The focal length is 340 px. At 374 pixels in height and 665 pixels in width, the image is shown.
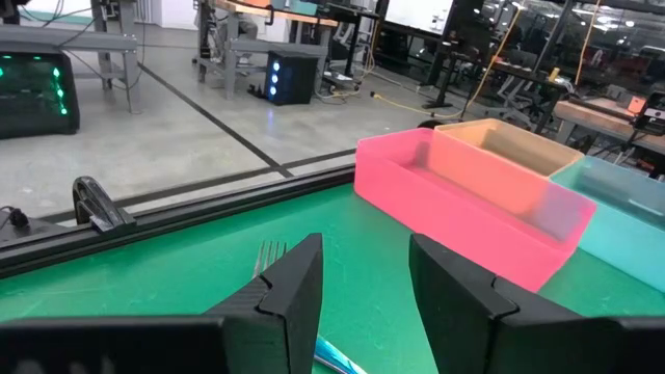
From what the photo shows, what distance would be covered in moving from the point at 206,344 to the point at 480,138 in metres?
0.763

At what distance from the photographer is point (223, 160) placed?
2203mm

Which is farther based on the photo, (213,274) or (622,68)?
(622,68)

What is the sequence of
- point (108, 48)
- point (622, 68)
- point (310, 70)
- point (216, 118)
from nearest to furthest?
1. point (108, 48)
2. point (216, 118)
3. point (310, 70)
4. point (622, 68)

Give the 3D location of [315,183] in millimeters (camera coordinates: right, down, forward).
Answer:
(-26, -9, 425)

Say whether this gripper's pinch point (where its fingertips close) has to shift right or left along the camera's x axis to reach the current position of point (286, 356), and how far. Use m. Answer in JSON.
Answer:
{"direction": "left", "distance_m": 0.019}

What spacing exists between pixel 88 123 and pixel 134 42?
65.0 cm

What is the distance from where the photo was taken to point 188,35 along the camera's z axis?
17.097 ft

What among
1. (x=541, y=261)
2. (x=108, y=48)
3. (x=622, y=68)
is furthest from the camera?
(x=622, y=68)

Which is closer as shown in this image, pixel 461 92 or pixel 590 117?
pixel 590 117

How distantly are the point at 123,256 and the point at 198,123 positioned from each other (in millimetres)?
2593

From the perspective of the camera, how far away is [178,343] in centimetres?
3.6

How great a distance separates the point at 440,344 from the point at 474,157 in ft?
1.530

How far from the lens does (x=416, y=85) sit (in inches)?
210.74

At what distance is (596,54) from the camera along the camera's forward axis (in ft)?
12.532

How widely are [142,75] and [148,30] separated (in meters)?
2.368

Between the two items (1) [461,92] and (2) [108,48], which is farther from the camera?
(1) [461,92]

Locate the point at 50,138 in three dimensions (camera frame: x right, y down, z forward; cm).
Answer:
(-173.0, -31.3, 201.7)

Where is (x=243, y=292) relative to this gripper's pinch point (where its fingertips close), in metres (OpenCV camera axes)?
(-0.029, 0.002, -0.042)

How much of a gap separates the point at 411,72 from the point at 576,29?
233.2 centimetres

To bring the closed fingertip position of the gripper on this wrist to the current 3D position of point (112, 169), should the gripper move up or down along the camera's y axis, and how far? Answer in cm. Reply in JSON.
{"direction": "up", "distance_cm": 13.3}

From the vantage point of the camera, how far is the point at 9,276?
0.779 feet

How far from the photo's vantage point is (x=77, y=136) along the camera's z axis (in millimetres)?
2092

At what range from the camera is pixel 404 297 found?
298mm

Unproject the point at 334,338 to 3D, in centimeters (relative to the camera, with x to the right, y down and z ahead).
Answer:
(-0.1, 10.9, 24.8)

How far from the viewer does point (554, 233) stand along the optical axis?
442mm

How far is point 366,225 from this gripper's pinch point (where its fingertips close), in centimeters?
27.5
